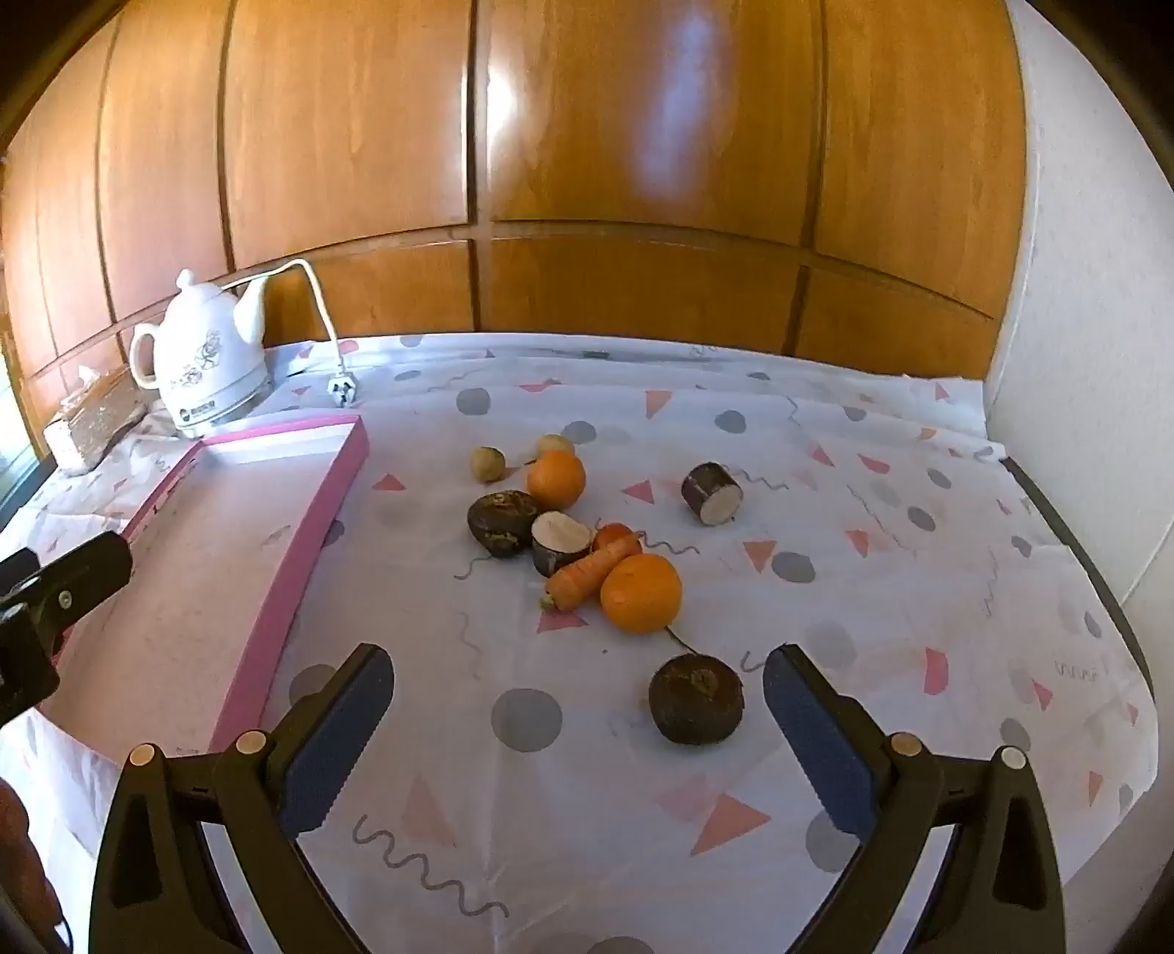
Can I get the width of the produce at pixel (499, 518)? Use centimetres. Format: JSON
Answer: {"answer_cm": 3.9}
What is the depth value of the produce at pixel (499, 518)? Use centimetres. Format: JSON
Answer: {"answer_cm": 25.5}
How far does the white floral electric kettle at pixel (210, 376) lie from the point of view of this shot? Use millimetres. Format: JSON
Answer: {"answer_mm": 361}
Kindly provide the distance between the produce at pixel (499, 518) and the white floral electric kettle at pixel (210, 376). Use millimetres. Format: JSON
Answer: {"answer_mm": 407}
